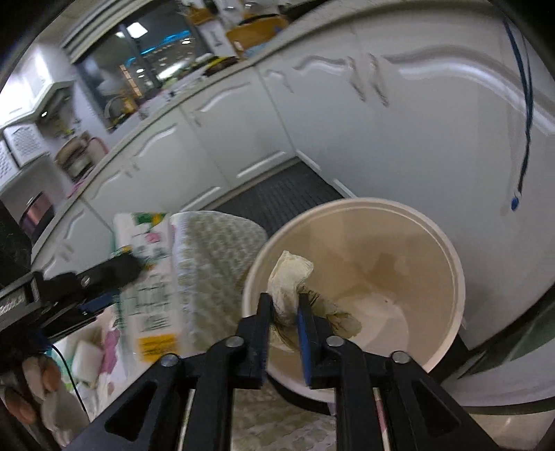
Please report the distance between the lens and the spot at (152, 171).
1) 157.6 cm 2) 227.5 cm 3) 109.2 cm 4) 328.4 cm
3
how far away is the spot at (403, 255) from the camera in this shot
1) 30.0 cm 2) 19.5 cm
1
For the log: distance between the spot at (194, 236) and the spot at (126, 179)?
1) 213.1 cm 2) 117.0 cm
2
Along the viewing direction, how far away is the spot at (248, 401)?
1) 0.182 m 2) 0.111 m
1
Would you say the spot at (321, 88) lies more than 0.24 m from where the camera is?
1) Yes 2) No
1
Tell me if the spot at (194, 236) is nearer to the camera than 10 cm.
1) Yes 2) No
2
